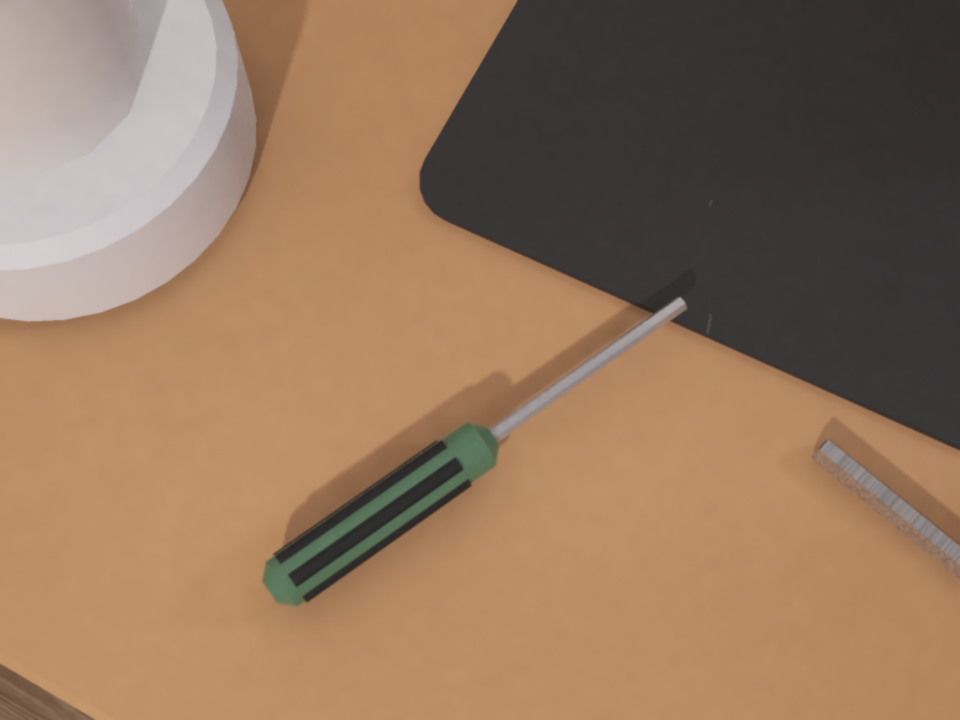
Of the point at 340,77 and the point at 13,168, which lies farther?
the point at 340,77

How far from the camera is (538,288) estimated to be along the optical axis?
31.8 cm

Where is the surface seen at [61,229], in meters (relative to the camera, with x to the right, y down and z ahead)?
(-0.087, -0.027, 0.285)

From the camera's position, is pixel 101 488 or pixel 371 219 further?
pixel 371 219

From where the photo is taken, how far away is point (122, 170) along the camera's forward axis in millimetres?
290

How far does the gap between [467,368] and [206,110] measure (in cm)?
8.1

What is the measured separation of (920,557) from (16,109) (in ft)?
0.687

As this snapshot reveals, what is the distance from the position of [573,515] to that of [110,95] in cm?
13.3

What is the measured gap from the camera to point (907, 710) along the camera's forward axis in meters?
0.283

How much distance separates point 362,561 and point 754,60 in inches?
6.23

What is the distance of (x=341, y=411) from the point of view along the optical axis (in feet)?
1.008

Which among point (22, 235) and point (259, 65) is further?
point (259, 65)

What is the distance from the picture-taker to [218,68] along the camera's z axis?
11.82 inches

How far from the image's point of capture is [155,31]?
11.94 inches

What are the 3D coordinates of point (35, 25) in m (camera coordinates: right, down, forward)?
(-0.082, -0.062, 0.252)

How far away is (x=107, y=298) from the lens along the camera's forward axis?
12.11 inches

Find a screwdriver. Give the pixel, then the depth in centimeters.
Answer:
(420,486), 28.6 centimeters

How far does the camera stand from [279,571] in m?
0.280
